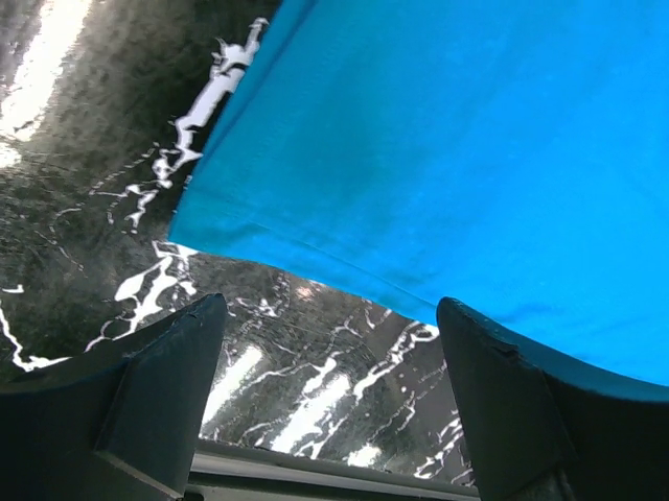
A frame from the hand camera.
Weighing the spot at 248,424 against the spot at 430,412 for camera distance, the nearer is the spot at 248,424.
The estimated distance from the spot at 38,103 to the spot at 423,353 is 21.9 centimetres.
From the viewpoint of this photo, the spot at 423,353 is 24.8 centimetres away.
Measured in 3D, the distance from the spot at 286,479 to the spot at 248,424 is 8.4 centimetres.
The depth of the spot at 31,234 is 14.5 centimetres.
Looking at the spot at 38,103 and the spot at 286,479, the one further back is the spot at 286,479.
